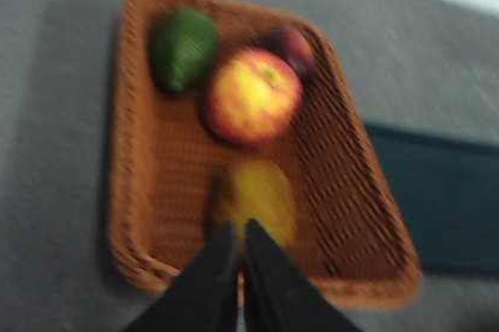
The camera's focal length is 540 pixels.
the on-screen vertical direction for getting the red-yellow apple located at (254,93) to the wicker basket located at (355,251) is down
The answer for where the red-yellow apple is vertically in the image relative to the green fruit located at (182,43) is down.
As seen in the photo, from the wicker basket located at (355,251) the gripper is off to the left.
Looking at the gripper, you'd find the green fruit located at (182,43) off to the left in this shot.
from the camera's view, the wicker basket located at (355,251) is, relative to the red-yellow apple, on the right.
